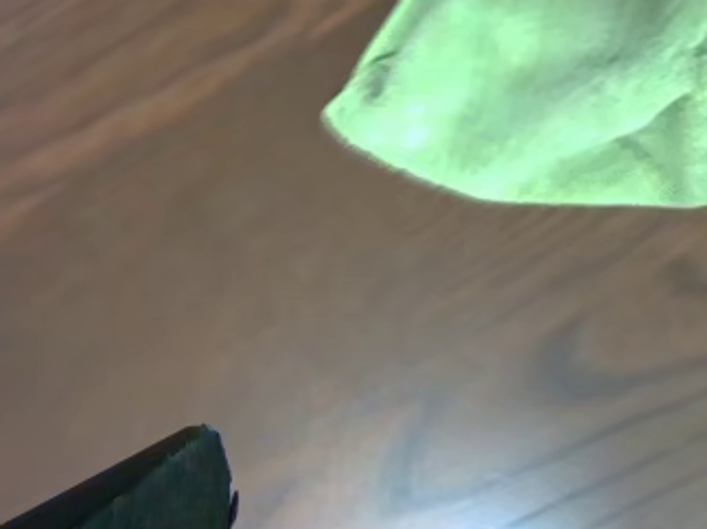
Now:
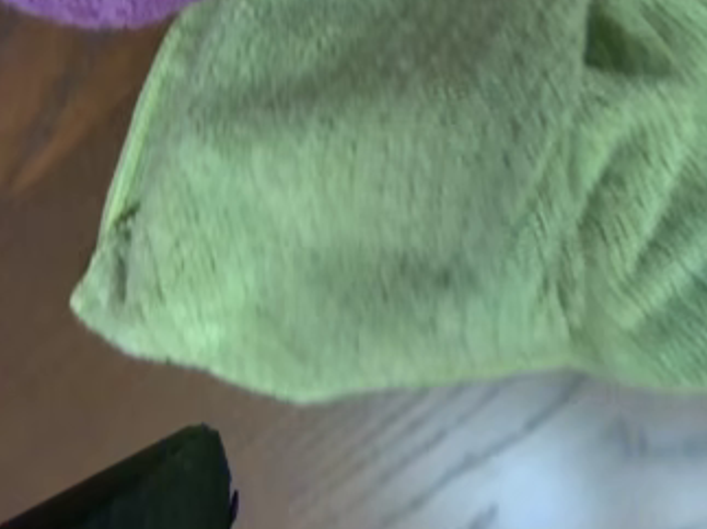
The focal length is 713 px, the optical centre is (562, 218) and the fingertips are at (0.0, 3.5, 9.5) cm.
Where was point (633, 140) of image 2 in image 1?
out of view
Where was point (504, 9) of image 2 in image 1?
out of view
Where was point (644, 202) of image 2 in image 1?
out of view
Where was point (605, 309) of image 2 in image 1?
[694, 130]
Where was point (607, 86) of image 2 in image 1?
out of view
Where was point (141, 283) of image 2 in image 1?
[400, 80]
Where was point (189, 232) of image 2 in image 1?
[439, 51]
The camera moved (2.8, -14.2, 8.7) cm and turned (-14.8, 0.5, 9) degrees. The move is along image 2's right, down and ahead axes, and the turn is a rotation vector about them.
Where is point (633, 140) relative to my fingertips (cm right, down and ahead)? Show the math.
Match in image 1: out of view, so can't triangulate
Depth by eye ≈ 17.2 cm
Right of the camera = (x − centre x) × depth / focal length = (633 − 562) × 17.2 / 713 = 1.7 cm
Down from the camera = (y − centre y) × depth / focal length = (140 − 218) × 17.2 / 713 = -1.9 cm
Offset = (right, down, depth) − fingertips = (1.7, -1.9, 17.2) − (0.0, 3.5, 9.5) = (1.7, -5.4, 7.7) cm
Would closing now pinch that exact spot? no
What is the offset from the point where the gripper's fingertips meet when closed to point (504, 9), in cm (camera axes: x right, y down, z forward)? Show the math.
Match in image 1: out of view, so can't triangulate
Depth by eye ≈ 15.8 cm
Right of the camera = (x − centre x) × depth / focal length = (504 − 562) × 15.8 / 713 = -1.3 cm
Down from the camera = (y − centre y) × depth / focal length = (9 − 218) × 15.8 / 713 = -4.6 cm
Offset = (right, down, depth) − fingertips = (-1.3, -4.6, 15.8) − (0.0, 3.5, 9.5) = (-1.3, -8.1, 6.3) cm
Would closing now pinch that exact spot? no
